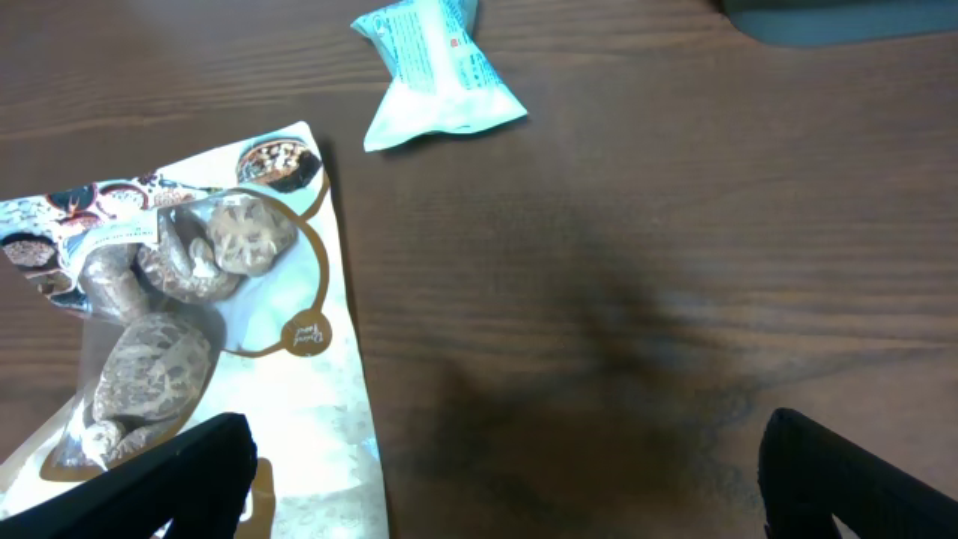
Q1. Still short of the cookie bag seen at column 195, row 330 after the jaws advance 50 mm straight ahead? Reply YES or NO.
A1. YES.

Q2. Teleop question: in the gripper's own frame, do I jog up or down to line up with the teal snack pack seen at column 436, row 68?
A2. In the gripper's frame, the vertical direction toward the teal snack pack seen at column 436, row 68 is up.

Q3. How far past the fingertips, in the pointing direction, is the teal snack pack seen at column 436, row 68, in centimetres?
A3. The teal snack pack seen at column 436, row 68: 21 cm.

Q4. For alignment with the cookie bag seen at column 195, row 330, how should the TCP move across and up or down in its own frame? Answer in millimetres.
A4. In the tool frame, pointing the fingers straight at the cookie bag seen at column 195, row 330 calls for a shift of 130 mm left and 49 mm down.

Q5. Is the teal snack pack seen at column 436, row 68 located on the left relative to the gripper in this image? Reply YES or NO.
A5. YES.

